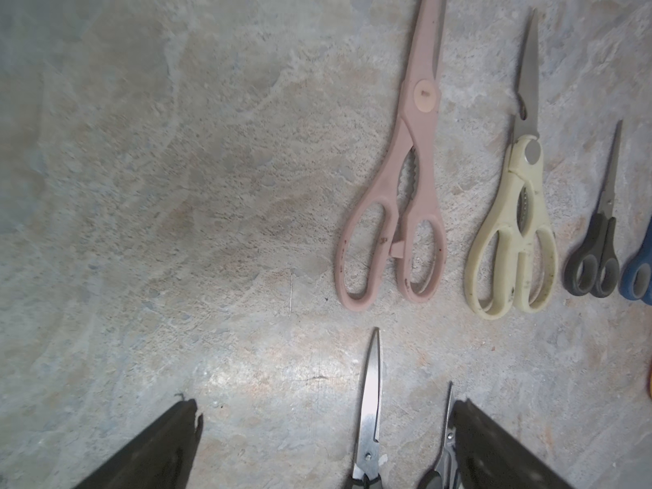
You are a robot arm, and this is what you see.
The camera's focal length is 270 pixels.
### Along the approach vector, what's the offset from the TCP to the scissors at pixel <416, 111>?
around 11.3 centimeters

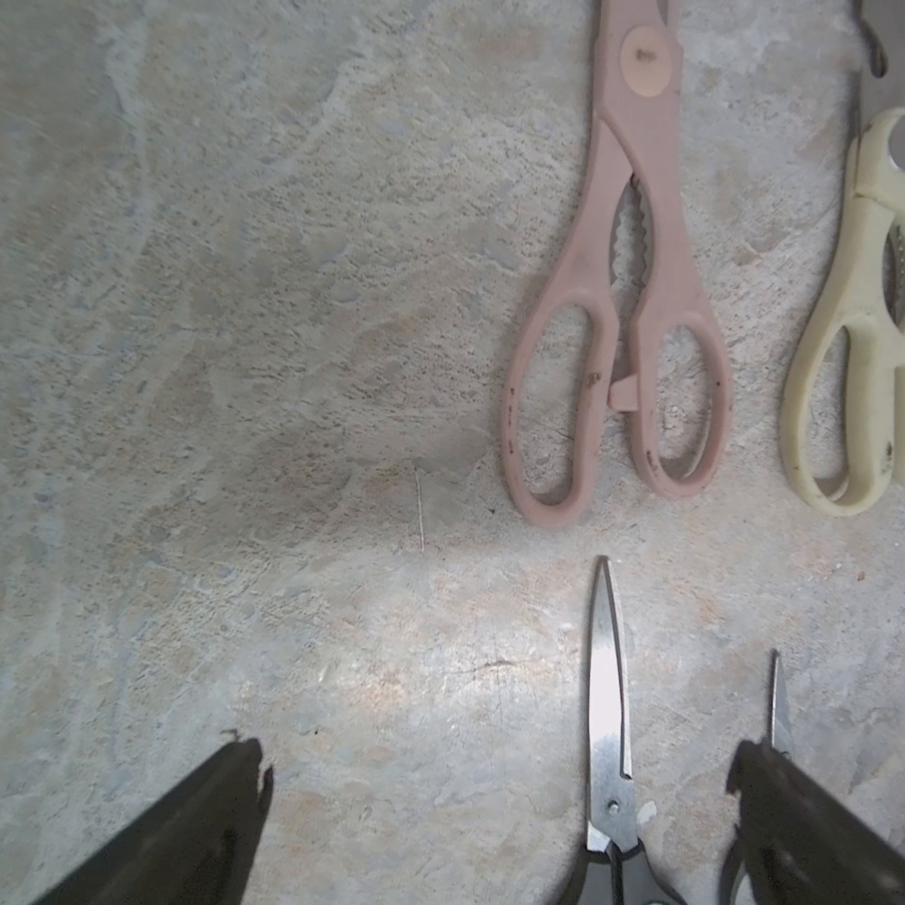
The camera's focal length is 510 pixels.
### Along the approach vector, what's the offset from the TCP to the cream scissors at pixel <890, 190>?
around 11.6 centimeters

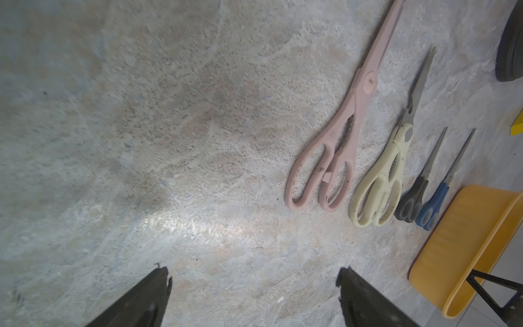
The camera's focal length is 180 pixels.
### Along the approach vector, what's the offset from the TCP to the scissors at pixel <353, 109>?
around 10.4 centimeters

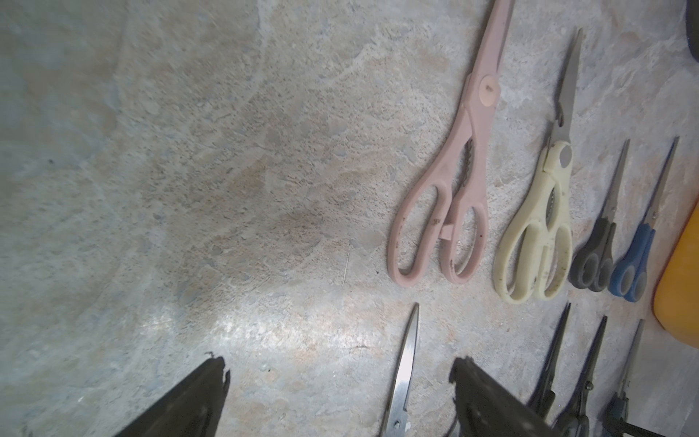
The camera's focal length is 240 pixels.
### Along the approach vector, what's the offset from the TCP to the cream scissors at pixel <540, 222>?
around 10.4 centimeters

